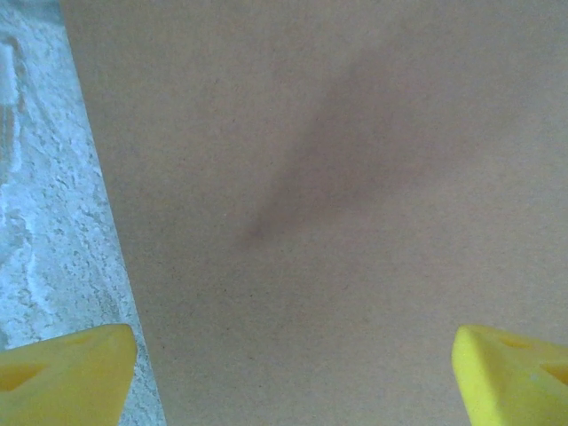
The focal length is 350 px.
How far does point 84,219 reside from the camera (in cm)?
11.1

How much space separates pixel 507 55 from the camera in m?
0.161

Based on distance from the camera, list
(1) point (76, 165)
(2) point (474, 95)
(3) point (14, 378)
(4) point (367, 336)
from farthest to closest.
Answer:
1. (2) point (474, 95)
2. (4) point (367, 336)
3. (1) point (76, 165)
4. (3) point (14, 378)

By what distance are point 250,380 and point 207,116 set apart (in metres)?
0.094

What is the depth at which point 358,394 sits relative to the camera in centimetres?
13.0

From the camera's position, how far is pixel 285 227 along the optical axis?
0.128m

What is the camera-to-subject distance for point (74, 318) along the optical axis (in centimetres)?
10.9

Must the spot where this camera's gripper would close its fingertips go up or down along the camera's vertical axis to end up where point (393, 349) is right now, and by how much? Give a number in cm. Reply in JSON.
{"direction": "down", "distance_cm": 1.8}

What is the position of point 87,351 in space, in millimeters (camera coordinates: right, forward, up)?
(-43, 74, -30)

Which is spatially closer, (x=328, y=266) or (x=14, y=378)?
(x=14, y=378)

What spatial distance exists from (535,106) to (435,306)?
0.353 ft

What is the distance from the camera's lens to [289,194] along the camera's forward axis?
12.9 cm

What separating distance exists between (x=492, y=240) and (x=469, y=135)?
1.85 inches

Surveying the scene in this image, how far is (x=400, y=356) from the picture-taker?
135 mm

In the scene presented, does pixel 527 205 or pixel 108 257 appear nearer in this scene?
pixel 108 257

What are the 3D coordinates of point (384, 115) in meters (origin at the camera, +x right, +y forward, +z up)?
(0.039, 0.142, 0.040)

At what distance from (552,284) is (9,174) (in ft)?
0.718

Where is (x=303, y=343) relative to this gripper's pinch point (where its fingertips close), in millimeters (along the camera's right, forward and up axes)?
(4, 34, -12)

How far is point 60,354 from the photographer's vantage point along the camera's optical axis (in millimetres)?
72

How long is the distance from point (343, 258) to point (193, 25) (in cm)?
10.2

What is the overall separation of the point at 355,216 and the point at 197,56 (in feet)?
0.272

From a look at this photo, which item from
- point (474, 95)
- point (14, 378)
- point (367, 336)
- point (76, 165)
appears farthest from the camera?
point (474, 95)

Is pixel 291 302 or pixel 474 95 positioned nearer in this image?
pixel 291 302

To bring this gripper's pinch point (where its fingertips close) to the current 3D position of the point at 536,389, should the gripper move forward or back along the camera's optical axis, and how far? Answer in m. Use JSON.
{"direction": "back", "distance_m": 0.030}

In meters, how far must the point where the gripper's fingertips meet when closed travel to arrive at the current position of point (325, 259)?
0.044

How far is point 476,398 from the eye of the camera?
83 millimetres

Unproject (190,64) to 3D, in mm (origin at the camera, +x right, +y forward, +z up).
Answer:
(-35, 124, 53)
